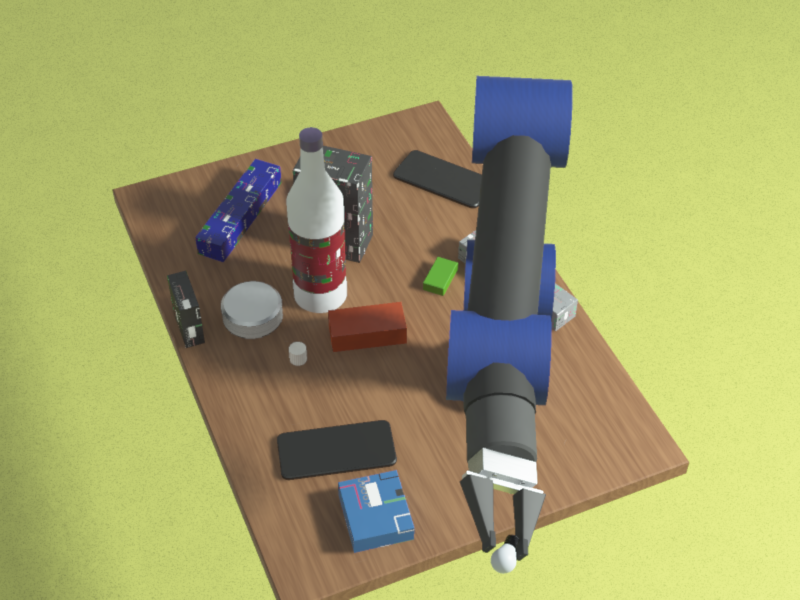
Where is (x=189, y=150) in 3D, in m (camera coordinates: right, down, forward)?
(-0.556, -0.395, 3.496)

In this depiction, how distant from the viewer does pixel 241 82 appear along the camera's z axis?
12.097ft

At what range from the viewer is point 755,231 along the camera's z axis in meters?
3.300

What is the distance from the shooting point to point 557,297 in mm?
1865

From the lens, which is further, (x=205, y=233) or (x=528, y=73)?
(x=528, y=73)

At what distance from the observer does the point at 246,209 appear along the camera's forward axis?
6.503 ft

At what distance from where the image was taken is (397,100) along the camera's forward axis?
3.637 meters

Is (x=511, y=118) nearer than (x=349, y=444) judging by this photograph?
Yes

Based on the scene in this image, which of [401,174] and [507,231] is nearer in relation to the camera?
[507,231]

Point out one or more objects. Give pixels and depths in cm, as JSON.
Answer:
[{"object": "phone", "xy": [440, 178], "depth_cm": 207.0}, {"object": "block", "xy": [367, 326], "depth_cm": 183.1}]

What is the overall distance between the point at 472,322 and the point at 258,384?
1.520ft

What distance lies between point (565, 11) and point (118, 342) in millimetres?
1715

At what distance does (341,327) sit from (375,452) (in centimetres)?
20.0

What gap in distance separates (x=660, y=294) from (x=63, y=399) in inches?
55.31

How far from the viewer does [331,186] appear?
1753 millimetres

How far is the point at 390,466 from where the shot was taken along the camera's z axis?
171.3 centimetres

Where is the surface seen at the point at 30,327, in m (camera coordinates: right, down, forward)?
(-0.860, 0.064, 3.081)

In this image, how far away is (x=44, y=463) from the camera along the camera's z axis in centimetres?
282.5
